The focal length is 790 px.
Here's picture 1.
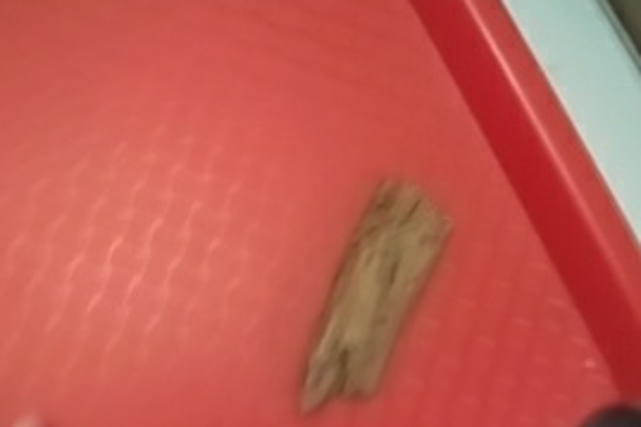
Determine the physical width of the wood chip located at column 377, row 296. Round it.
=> 2 cm.
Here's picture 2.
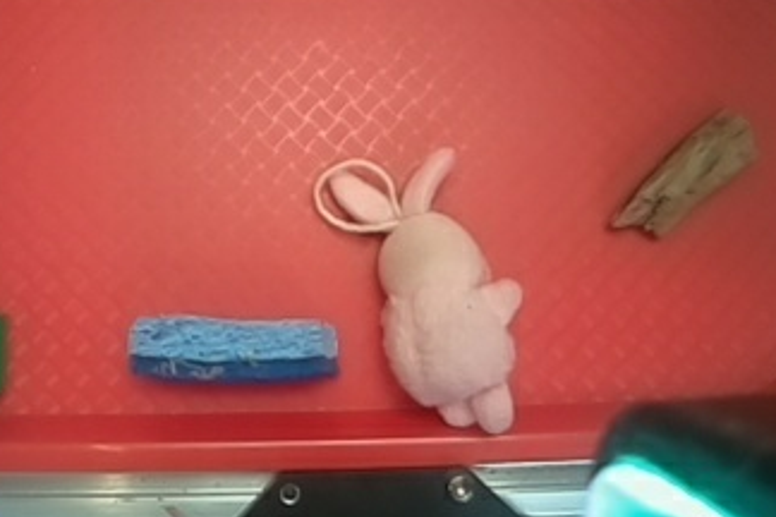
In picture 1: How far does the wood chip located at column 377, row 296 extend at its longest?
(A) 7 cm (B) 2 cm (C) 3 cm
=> (A)
